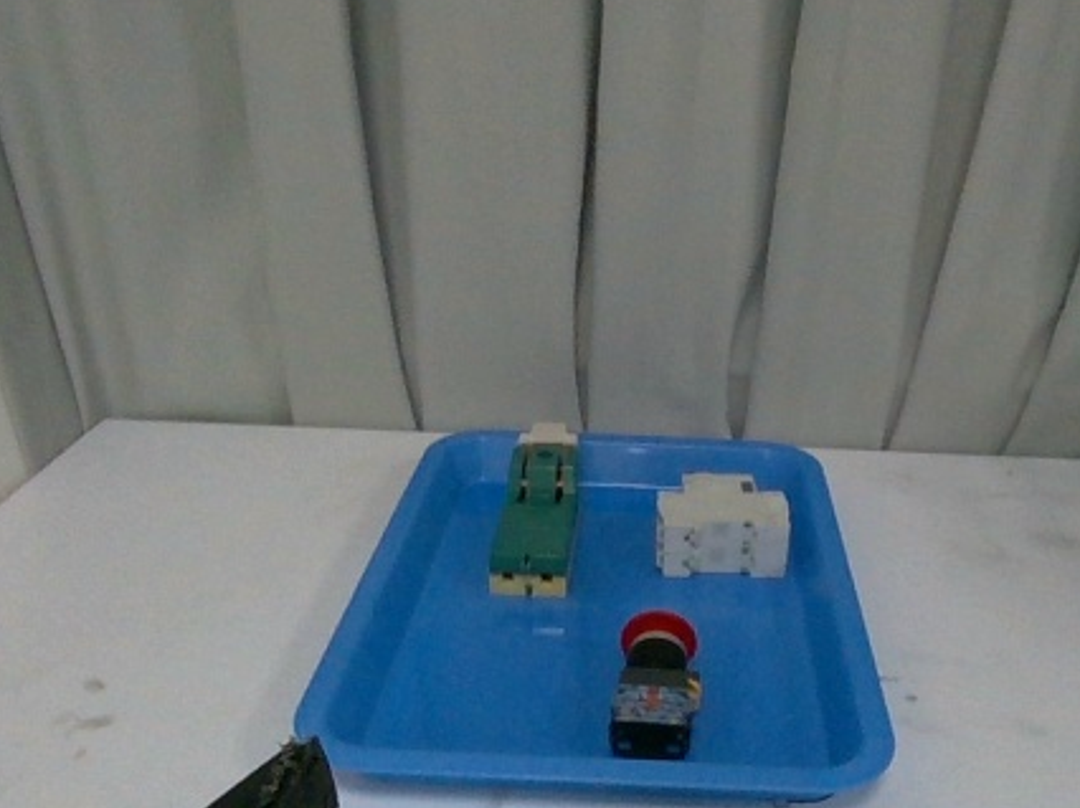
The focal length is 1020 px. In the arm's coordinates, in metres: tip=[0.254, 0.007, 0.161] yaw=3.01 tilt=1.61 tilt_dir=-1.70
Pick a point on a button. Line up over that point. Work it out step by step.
Button: at (660, 682)
Where the gripper would land: below the image
Gap right in the image ~ 0.012 m
Gap up in the image ~ 0.305 m
Image right, in the arm's axes = (cos(yaw), sin(yaw)) = (cos(3.01), sin(3.01)) = (-0.991, 0.131)
Image up, in the arm's axes = (-sin(yaw), cos(yaw)) = (-0.131, -0.991)
Move = gap right * image right + gap up * image up = 0.012 * (-0.991, 0.131) + 0.305 * (-0.131, -0.991) = (-0.052, -0.301) m
Target = tip + move = (0.254, 0.007) + (-0.052, -0.301) = (0.202, -0.294) m
Distance to move = sqrt((-0.052)**2 + (-0.301)**2) = 0.305 m
Lined up before moving (within 0.02 m)? 0.305 >= 0.02, so no
